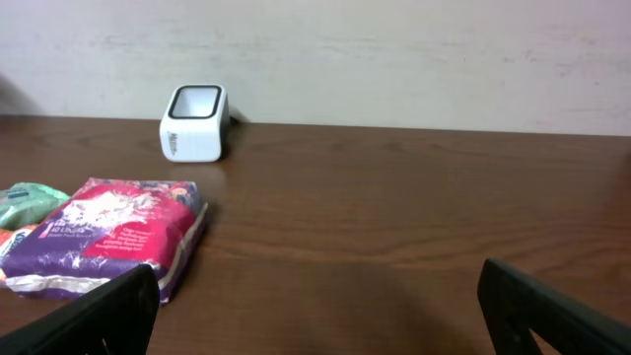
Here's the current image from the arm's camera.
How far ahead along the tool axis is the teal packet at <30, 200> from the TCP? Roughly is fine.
Approximately 22 cm.
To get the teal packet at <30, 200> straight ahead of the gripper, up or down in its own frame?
It's down.
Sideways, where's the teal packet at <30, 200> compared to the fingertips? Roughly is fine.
Just about 30 cm left.
